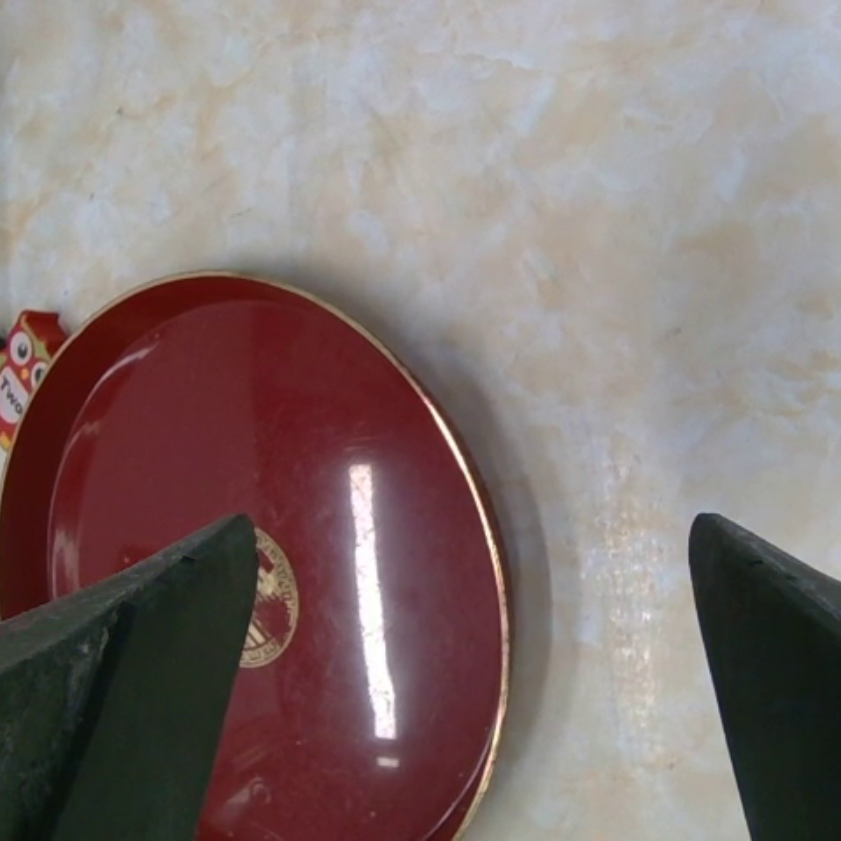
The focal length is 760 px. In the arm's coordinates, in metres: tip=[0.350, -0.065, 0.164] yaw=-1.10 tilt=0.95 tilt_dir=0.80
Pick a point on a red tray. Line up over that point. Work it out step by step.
Red tray: pixel (188, 423)
Where the gripper would land: (643, 485)
Error right in the image: about -0.226 m
Error up in the image: about 0.024 m
Image right, in the arm's axes = (cos(yaw), sin(yaw)) = (cos(-1.10), sin(-1.10)) = (0.454, -0.891)
Image up, in the arm's axes = (-sin(yaw), cos(yaw)) = (0.891, 0.454)
Move = error right * image right + error up * image up = -0.226 * (0.454, -0.891) + 0.024 * (0.891, 0.454) = (-0.081, 0.212) m
Target = tip + move = (0.350, -0.065) + (-0.081, 0.212) = (0.269, 0.147) m
Length of the move = sqrt((-0.081)^2 + 0.212^2) = 0.227 m
Lined up before the move (within 0.02 m)? 0.227 >= 0.02, so no
